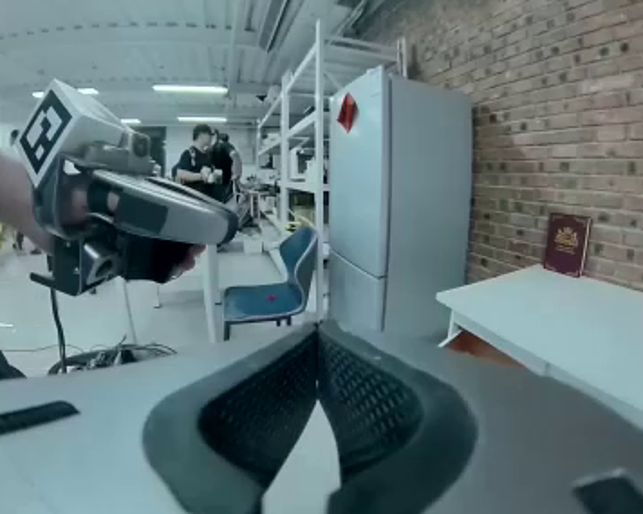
The depth of point x=351, y=55 is 4.3 feet.
The range from the camera to the grey refrigerator at x=405, y=199 is 3.4 feet.
Checking point x=232, y=11 against point x=132, y=100, the farther from the camera turns out to be point x=132, y=100.
From the lens, point x=280, y=17 is about 5.8 feet away.
Point x=273, y=249 appears at a camera distance of 9.7 feet.
